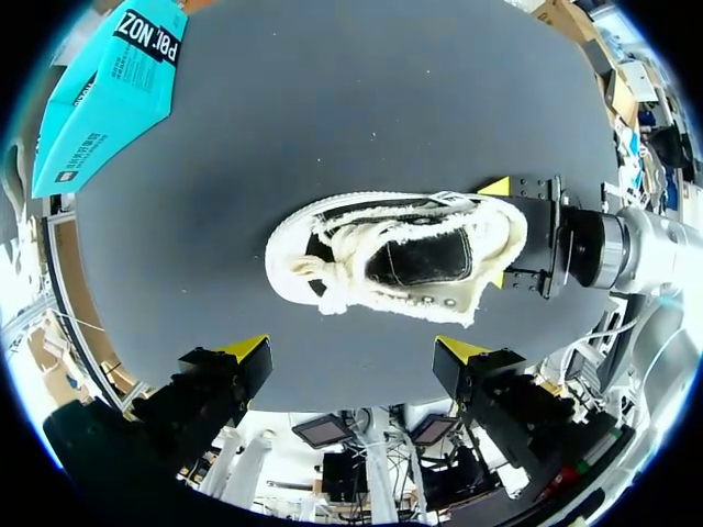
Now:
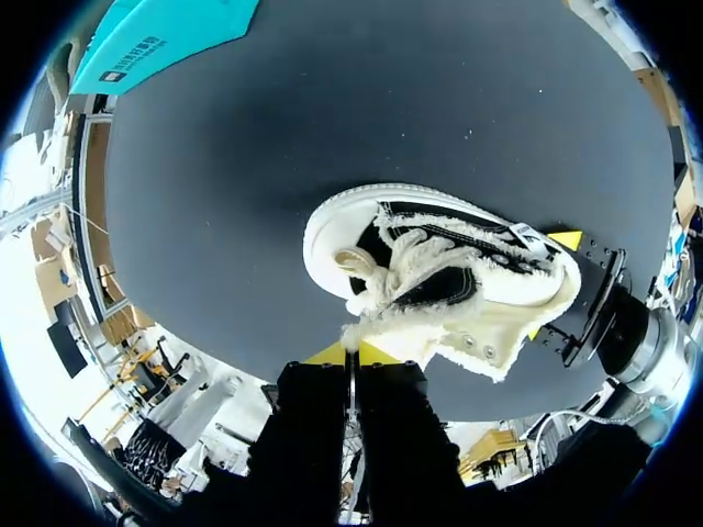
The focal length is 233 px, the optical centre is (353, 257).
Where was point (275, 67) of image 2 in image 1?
[202, 134]
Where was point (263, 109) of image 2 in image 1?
[203, 173]
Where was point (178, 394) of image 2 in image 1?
[218, 464]
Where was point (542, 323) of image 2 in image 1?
[502, 268]
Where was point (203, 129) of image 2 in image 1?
[160, 205]
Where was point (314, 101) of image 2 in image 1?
[242, 154]
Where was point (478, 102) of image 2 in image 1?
[376, 103]
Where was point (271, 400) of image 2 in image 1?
[308, 439]
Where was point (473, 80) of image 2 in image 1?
[367, 85]
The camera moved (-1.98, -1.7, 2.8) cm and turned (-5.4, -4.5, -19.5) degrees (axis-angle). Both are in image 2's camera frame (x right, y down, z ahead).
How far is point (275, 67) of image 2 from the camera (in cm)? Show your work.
In image 1: (202, 134)
Lens distortion: too large to triangulate
Estimated depth ≈ 16.7 cm
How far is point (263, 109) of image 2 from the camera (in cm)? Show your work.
In image 1: (203, 173)
Lens distortion: too large to triangulate
Estimated depth ≈ 18.4 cm
